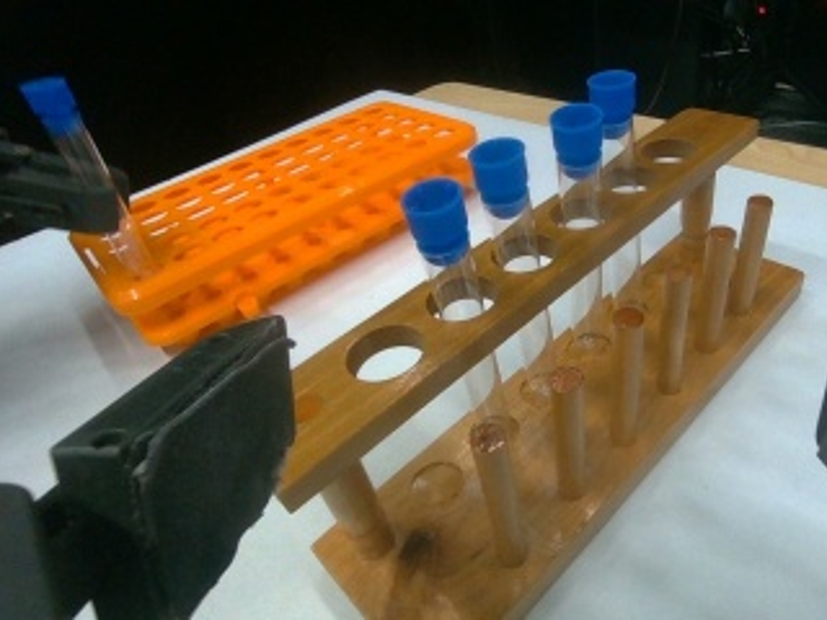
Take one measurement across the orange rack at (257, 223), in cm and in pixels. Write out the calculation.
Real size ≈ 23.5 cm
Edges: (105, 295), (474, 139)
Apparent size = √((474 − 105)² + (295 − 139)²) = 401 px
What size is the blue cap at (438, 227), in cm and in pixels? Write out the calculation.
Real size ≈ 2.2 cm
Edges: (427, 182), (448, 265)
Apparent size = √((448 − 427)² + (265 − 182)²) = 86 px
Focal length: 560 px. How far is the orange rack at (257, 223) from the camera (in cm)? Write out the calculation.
Depth = focal length × real size ÷ apparent size = 560 × 23.5 ÷ 401 = 32.8 cm
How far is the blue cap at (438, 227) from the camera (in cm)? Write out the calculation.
Depth = focal length × real size ÷ apparent size = 560 × 2.2 ÷ 86 = 14.3 cm
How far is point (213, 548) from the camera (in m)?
0.067
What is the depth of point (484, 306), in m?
0.187
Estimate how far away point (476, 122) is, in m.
0.522
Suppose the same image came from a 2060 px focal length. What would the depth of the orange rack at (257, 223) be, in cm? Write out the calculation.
Depth = focal length × real size ÷ apparent size = 2060 × 23.5 ÷ 401 = 120.7 cm
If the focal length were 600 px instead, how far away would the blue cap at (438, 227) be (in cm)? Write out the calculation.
Depth = focal length × real size ÷ apparent size = 600 × 2.2 ÷ 86 = 15.3 cm
